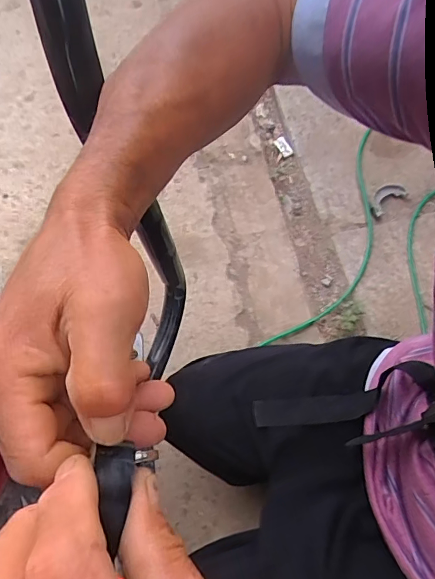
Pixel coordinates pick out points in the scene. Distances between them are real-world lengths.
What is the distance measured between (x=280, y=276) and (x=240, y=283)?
88mm

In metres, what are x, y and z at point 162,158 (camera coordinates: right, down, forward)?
(-0.032, -0.075, 0.258)

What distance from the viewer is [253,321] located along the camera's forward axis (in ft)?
2.951

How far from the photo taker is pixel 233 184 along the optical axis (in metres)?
1.084

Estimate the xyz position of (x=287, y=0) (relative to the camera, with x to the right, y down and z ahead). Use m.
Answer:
(0.046, -0.189, 0.294)

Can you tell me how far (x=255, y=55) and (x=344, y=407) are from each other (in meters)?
0.400

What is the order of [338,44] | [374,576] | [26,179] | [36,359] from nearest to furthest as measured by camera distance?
[36,359] < [338,44] < [374,576] < [26,179]

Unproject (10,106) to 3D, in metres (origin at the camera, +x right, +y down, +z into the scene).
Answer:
(-0.507, -0.448, 1.099)

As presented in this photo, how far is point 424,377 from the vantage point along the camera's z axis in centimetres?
45.7

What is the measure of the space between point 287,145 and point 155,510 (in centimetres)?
103.7

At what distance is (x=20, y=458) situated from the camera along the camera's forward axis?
0.176 meters

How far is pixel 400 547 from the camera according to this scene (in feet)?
1.438

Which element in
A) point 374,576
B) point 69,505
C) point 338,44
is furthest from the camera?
point 374,576

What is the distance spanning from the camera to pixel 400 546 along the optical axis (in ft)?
1.439

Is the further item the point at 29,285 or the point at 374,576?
the point at 374,576

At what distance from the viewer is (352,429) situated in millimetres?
527

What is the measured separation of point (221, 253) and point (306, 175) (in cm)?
28.5

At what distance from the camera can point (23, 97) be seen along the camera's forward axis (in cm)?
112.4

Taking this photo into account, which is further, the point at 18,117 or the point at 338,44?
the point at 18,117

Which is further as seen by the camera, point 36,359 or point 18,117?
point 18,117

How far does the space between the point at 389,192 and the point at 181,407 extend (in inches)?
27.54

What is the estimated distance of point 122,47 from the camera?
1.200 meters

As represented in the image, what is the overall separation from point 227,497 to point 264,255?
480 millimetres
